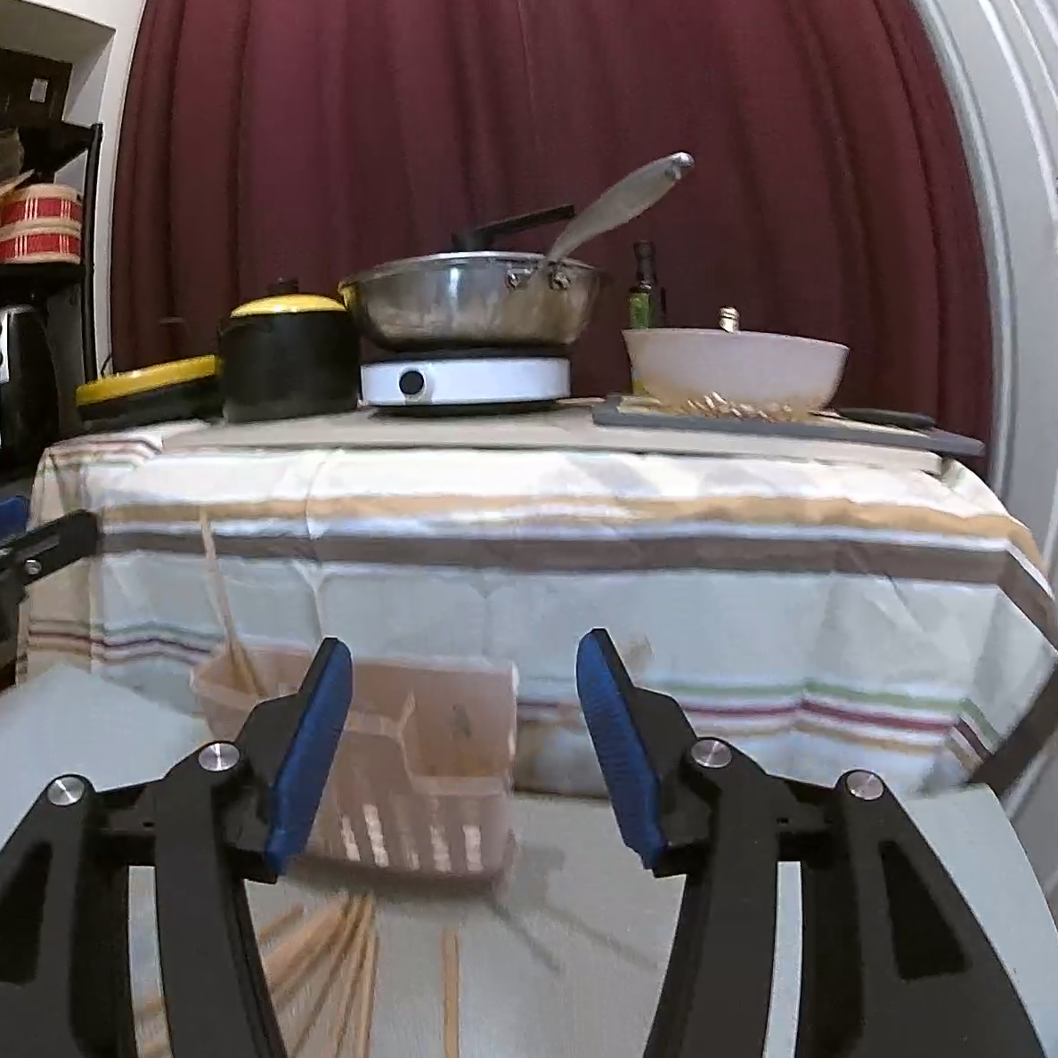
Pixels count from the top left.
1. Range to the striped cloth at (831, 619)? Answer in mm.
around 355 millimetres
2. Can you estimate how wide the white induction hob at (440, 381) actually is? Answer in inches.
around 2.4 inches
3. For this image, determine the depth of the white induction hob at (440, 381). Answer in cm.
around 54.4 centimetres
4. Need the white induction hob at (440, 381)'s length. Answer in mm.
around 237 millimetres
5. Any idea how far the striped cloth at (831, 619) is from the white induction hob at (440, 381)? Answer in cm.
around 42.7 centimetres
